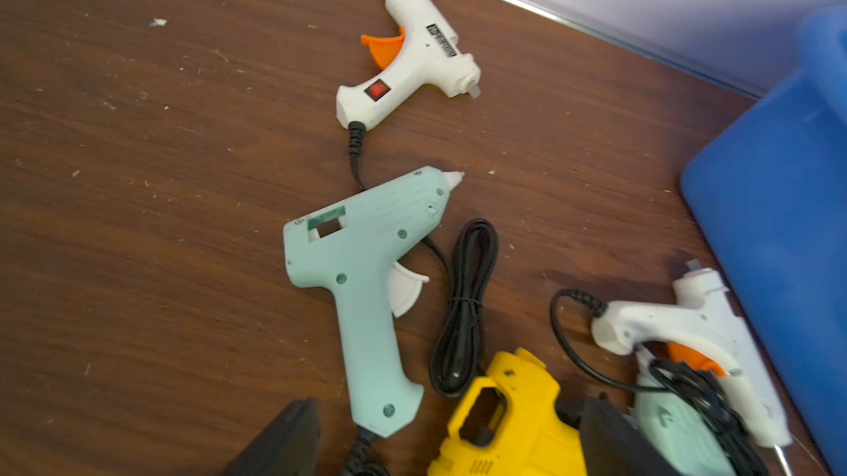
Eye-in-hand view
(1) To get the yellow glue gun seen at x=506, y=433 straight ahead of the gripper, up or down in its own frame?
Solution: Down
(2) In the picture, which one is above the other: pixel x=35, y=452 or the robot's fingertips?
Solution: The robot's fingertips
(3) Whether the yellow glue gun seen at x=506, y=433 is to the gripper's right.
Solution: Yes
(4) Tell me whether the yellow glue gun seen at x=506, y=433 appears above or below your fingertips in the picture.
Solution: Below
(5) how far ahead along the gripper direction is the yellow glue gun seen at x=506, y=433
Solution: ~4.2 cm
